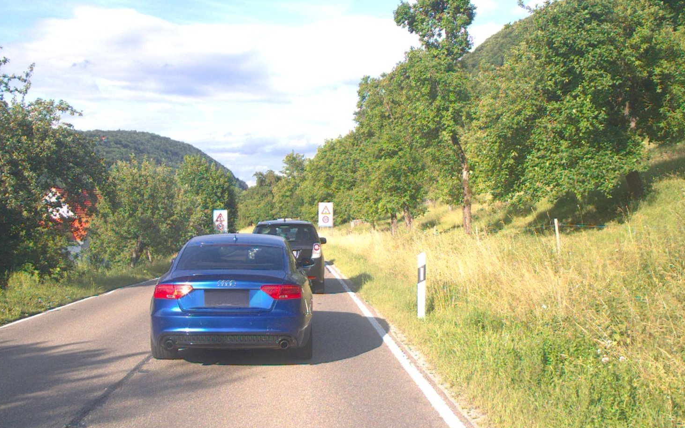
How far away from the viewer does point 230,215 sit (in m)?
73.7

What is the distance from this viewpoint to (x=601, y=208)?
962 inches

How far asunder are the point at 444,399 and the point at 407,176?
3301 cm

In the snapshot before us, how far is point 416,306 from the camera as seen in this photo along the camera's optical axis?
13152 mm

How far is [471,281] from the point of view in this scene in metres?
13.4

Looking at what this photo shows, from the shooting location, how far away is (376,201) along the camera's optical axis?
4616cm

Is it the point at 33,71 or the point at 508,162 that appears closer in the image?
the point at 508,162

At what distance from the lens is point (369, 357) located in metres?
8.81

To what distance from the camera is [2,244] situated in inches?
877

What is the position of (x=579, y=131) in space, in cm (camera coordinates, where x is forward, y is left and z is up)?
(2211, -679, 224)

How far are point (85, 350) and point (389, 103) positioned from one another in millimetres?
32065

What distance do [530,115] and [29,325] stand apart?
14598 mm

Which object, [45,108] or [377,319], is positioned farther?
[45,108]

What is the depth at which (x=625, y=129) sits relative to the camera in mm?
23003

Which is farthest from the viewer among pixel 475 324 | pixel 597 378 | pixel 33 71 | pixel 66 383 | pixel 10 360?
pixel 33 71

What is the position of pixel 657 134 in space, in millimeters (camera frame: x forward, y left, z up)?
(24226, -9863, 2382)

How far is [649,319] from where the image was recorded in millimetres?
8058

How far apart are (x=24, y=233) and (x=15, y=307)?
9.82m

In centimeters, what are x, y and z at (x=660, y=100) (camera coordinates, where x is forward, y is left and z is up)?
(2241, -920, 314)

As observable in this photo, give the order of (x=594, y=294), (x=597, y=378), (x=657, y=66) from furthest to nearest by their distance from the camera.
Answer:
(x=657, y=66)
(x=594, y=294)
(x=597, y=378)

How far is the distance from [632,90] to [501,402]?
1754 cm

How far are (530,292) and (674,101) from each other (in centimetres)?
1251

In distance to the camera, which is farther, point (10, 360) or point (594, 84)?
point (594, 84)
